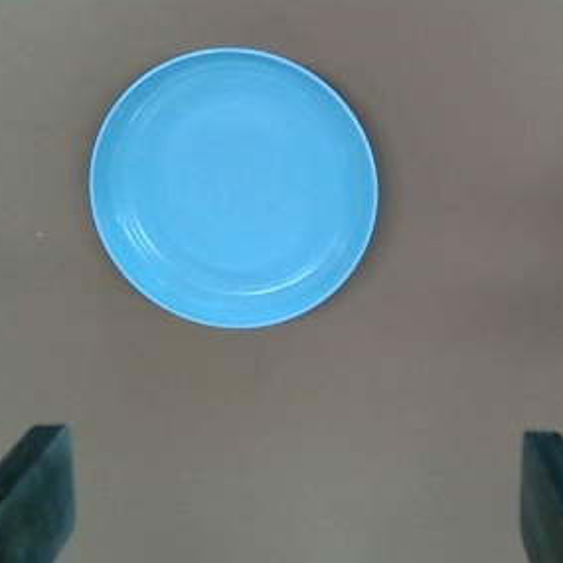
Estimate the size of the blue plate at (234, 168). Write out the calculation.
Actual span ≈ 19.8 cm
Edges: (91, 187), (376, 187)
Span in pixels = 376 - 91 = 285 px
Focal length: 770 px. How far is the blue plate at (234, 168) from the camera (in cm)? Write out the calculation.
Depth = focal length × actual span / span in pixels = 770 × 19.8 / 285 = 53.5 cm
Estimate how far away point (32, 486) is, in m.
0.13
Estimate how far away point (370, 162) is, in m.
0.53
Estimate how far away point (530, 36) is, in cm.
52.5
